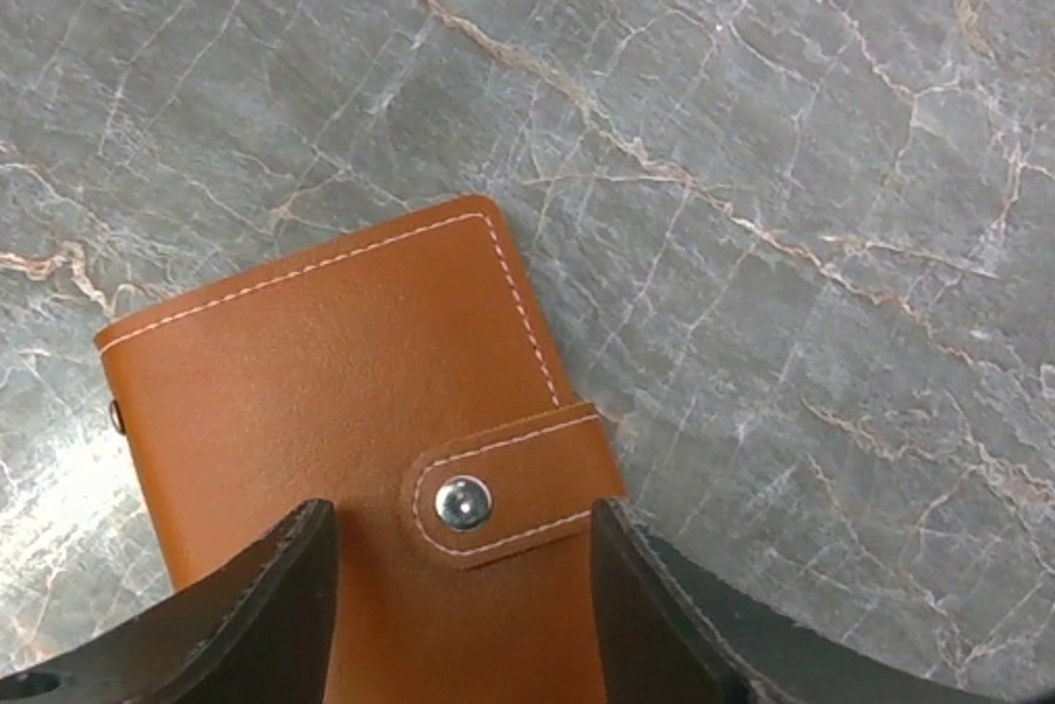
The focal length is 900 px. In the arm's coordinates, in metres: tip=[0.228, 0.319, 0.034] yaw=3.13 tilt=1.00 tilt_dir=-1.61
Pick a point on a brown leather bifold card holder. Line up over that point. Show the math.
Brown leather bifold card holder: pixel (349, 378)
Going straight down, the gripper lands at: (463, 517)
Gap right in the picture ≈ -0.019 m
Gap up in the picture ≈ 0.025 m
Picture right, in the arm's axes = (cos(yaw), sin(yaw)) = (cos(3.13), sin(3.13)) = (-1.000, 0.012)
Picture up, in the arm's axes = (-sin(yaw), cos(yaw)) = (-0.012, -1.000)
Move = gap right × picture right + gap up × picture up = -0.019 × (-1.000, 0.012) + 0.025 × (-0.012, -1.000) = (0.019, -0.025) m
Goal = tip + move = (0.228, 0.319) + (0.019, -0.025) = (0.247, 0.294) m
Distance to move = √(0.019² + (-0.025)²) = 0.031 m
Lined up already (within 0.02 m)? 0.031 ≥ 0.02, so no
